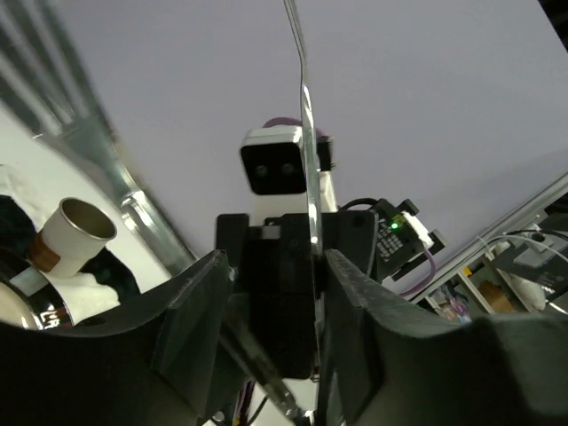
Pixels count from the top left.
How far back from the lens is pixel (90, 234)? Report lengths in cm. 42.2
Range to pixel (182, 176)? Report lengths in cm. 81.9
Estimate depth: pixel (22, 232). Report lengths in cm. 43.8
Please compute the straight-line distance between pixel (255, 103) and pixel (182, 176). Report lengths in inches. 9.4
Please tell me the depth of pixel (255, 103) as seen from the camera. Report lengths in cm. 78.4
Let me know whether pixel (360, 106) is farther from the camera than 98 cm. no
